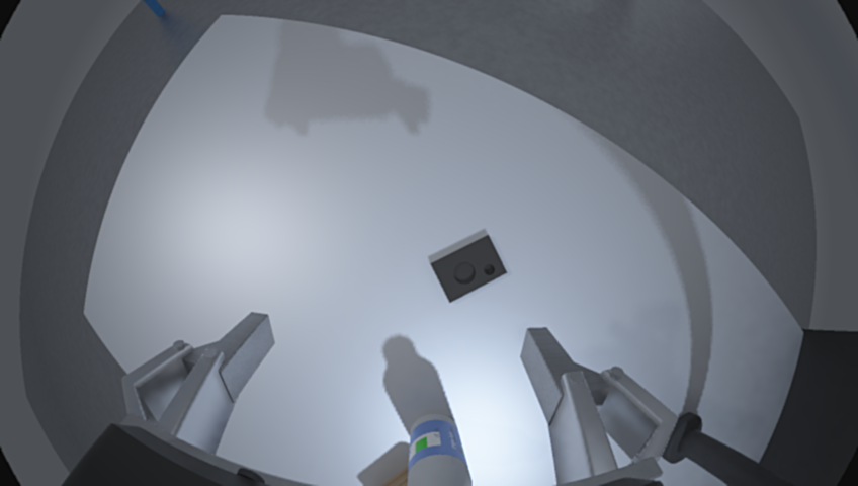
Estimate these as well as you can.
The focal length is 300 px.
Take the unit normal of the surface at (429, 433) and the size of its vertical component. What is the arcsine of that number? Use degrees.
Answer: 0°
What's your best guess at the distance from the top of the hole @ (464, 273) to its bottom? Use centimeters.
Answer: 0.6 centimetres
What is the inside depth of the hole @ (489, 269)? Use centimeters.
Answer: 0.8 centimetres
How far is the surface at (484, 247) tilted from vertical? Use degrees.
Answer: 90°
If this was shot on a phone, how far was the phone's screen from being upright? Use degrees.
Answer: 83°
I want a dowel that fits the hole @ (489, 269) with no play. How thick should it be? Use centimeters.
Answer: 1.2 centimetres
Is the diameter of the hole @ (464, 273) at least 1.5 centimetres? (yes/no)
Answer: Yes
